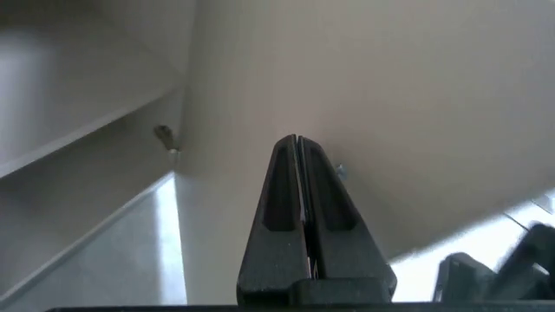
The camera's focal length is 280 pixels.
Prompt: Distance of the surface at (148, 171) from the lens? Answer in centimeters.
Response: 59.3 centimeters.

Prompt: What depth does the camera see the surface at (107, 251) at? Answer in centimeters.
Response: 61.0 centimeters.

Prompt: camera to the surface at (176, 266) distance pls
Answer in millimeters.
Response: 668 millimeters.

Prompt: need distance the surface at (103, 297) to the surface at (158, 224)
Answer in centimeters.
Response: 18.0 centimeters.

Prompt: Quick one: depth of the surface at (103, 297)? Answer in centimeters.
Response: 56.8 centimeters.

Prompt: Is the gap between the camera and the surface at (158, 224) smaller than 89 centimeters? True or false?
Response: True.

